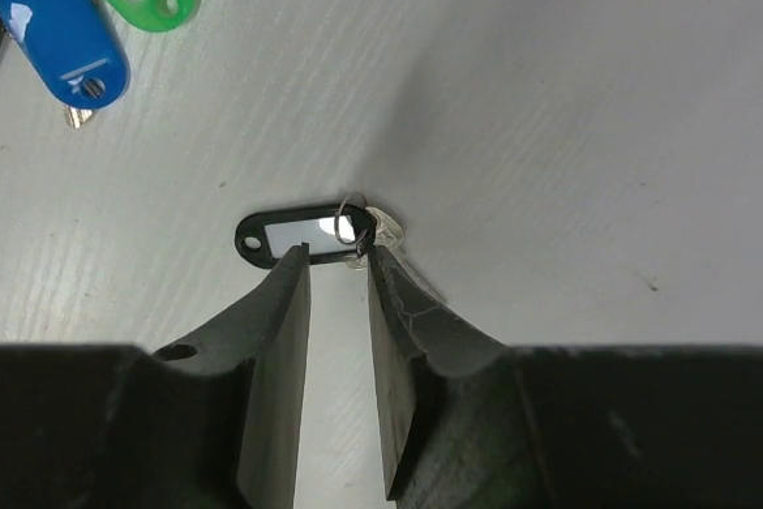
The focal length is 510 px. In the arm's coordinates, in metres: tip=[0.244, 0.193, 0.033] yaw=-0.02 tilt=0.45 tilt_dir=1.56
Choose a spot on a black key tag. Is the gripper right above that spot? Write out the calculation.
Black key tag: pixel (338, 231)
Where the gripper would land: (339, 217)
Error right in the picture ≈ 0.000 m
Error up in the picture ≈ -0.006 m
Picture right, in the arm's axes = (cos(yaw), sin(yaw)) = (cos(-0.02), sin(-0.02)) = (1.000, -0.020)
Picture up, in the arm's axes = (-sin(yaw), cos(yaw)) = (0.020, 1.000)
Move = error right · picture right + error up · picture up = 0.000 · (1.000, -0.020) + (-0.006) · (0.020, 1.000) = (0.000, -0.006) m
Goal = tip + move = (0.244, 0.193) + (0.000, -0.006) = (0.244, 0.187) m
Length of the move = √(0.000² + (-0.006)²) = 0.006 m
Lined up (within 0.02 m)? 0.006 < 0.02, so yes
